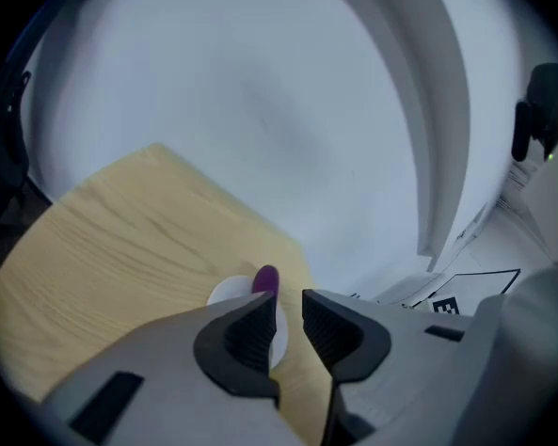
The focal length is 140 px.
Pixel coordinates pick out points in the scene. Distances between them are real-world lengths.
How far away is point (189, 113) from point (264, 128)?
0.193m

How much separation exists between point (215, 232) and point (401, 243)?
1.125 m

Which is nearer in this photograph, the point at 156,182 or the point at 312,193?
the point at 156,182

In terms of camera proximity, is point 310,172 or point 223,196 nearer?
point 223,196

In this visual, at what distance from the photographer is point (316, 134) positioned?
13.53 inches

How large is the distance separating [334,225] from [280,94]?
49.5 cm

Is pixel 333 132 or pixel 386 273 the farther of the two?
pixel 386 273

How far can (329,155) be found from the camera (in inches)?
15.24

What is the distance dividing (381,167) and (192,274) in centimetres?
61.9

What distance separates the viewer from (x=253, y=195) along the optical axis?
1.422ft

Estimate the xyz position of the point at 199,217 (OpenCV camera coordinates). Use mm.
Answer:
(-147, -10, 247)

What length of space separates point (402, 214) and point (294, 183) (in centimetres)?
63.5

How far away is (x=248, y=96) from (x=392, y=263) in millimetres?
1429

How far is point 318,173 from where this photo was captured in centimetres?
42.0

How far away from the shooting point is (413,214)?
62.6 centimetres

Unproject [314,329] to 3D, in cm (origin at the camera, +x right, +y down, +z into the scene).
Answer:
(2.5, 7.8, 8.7)

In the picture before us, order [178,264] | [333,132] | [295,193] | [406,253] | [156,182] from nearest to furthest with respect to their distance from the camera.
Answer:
[178,264]
[156,182]
[333,132]
[295,193]
[406,253]

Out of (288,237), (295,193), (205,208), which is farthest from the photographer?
(288,237)

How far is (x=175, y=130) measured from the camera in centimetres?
28.0

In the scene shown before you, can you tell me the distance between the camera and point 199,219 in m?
0.243

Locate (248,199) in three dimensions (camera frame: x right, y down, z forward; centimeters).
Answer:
(-9.5, -7.5, 43.9)

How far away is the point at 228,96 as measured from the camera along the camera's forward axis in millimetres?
258

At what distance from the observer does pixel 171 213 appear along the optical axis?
0.660 ft
